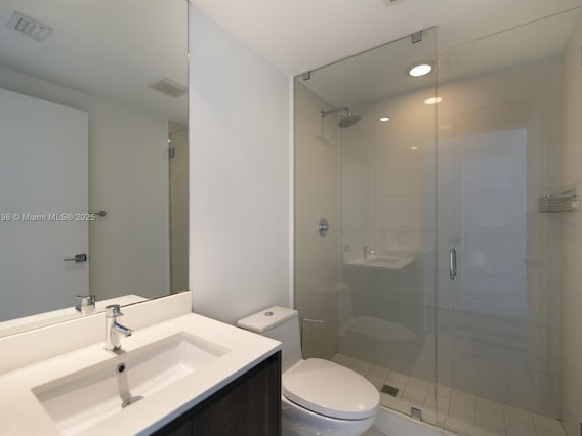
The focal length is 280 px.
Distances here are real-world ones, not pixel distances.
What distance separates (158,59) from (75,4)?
12.8 inches

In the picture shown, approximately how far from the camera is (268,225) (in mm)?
1865

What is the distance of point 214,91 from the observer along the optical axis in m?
1.47

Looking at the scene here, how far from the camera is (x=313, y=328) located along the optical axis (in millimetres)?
2155

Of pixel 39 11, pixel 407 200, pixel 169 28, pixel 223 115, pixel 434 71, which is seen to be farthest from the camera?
pixel 407 200

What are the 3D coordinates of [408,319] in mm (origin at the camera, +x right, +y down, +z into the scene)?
(896, 779, 2120)

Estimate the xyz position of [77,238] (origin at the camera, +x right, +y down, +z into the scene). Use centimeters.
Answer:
(-79, 8, 104)

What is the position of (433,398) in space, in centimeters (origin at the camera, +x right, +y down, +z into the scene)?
(97, 123, 189)

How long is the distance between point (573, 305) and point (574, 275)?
17 cm

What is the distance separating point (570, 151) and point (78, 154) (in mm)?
2502

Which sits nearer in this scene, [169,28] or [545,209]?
[169,28]

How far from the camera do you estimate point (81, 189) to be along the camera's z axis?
3.42 feet

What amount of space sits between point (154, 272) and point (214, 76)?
1042 mm

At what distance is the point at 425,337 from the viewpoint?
209 centimetres

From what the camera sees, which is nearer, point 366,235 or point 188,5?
point 188,5

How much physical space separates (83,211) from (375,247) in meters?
1.89

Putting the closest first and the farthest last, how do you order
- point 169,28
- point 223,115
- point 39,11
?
point 39,11 < point 169,28 < point 223,115

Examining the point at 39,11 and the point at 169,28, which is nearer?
the point at 39,11

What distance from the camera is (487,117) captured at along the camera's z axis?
1971mm

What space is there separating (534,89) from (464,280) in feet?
4.51

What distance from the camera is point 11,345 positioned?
851 mm

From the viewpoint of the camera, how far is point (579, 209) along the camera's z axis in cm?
147

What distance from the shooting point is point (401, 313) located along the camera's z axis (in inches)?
84.5
